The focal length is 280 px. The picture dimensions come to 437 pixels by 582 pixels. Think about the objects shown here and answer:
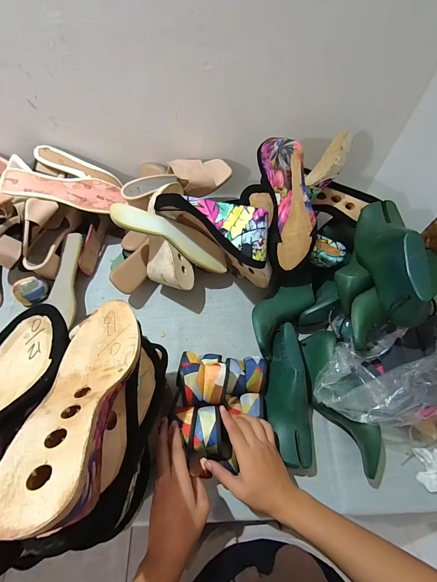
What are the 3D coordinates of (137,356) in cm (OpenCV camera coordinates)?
(-9.3, 7.6, 32.9)

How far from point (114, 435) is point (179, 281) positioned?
0.28 metres

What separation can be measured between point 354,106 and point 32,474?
2.597ft

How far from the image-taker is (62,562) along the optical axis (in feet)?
3.02

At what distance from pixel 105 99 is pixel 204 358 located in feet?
1.78

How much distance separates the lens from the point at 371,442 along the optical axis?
423mm

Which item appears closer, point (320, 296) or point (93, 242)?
point (320, 296)

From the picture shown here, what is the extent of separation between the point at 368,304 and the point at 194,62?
518 mm

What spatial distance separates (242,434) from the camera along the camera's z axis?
0.40 meters

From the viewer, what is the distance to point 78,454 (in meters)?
0.20

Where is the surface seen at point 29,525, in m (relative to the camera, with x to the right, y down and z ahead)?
(-0.109, 0.136, 0.165)

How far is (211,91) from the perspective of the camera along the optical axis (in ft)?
1.79

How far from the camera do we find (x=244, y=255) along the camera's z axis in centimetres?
46.6

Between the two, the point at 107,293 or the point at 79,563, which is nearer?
the point at 107,293

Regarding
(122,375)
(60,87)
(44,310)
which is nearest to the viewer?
(122,375)

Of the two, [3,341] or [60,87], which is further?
[60,87]

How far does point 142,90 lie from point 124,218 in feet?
0.88

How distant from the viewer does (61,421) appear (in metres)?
0.23

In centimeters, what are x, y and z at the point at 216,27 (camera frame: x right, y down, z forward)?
(-0.3, -43.5, 46.9)

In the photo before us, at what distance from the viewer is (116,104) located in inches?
22.64

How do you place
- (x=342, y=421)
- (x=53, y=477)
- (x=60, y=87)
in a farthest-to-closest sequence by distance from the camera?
(x=60, y=87) > (x=342, y=421) > (x=53, y=477)

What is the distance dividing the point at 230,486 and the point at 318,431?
0.20m

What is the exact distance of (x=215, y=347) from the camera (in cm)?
56.0
